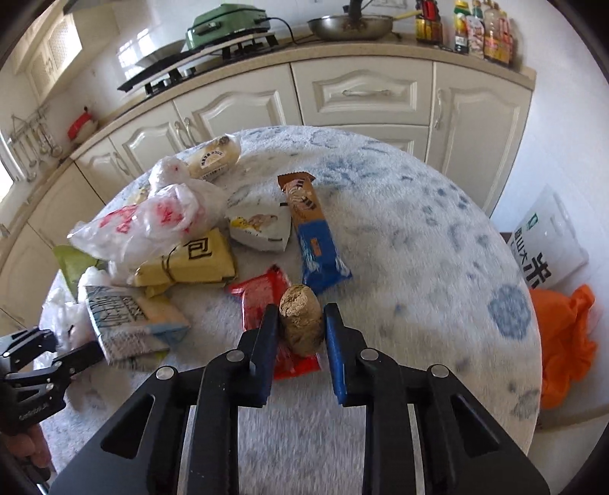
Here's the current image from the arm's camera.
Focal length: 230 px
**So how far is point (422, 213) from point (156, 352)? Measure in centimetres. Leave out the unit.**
20.9

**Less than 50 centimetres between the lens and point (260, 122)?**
nope

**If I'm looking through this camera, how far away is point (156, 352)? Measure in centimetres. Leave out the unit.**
12.1

